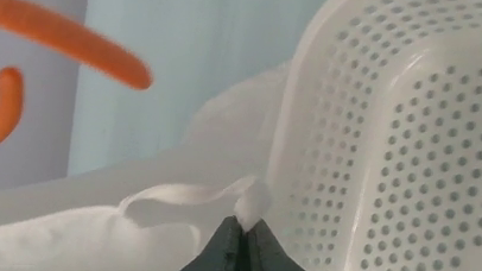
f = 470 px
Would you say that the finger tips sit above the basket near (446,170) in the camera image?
no
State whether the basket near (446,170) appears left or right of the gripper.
right
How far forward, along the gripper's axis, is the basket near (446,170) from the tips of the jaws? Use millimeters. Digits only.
117
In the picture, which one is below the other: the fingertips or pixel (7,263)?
pixel (7,263)
